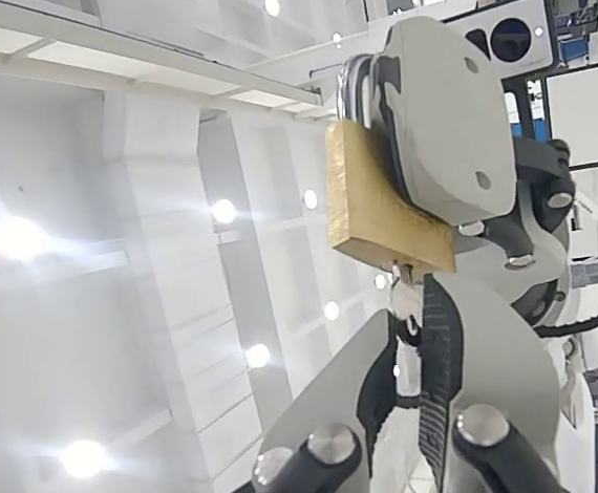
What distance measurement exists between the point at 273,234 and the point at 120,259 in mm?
1527

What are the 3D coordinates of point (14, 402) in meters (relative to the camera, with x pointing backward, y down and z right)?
(-2.670, 0.794, -1.437)

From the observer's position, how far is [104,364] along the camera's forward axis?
3.138 m

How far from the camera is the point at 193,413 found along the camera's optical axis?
11.315 ft

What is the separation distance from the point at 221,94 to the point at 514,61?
394.4 cm

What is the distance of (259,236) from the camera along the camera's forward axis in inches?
170.91

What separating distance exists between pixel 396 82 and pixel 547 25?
0.129 metres

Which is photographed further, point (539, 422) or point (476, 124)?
point (476, 124)

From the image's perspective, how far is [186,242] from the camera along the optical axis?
368.8 centimetres

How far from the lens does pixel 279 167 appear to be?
4.714m

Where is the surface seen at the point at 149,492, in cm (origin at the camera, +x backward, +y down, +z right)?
(-321.8, 158.5, -95.6)

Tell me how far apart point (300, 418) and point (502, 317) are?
0.046 m

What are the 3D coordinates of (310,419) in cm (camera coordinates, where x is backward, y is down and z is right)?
(-9.4, 3.3, 0.3)

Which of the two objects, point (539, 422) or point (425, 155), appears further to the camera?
point (425, 155)

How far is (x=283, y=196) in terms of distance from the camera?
4.711 m

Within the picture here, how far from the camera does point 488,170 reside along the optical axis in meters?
0.131

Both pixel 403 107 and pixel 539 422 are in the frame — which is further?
pixel 403 107

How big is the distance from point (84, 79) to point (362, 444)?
3290 millimetres

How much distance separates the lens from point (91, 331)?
10.160ft

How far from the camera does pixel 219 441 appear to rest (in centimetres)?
362.5

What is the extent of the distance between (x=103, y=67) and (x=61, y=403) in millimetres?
1861
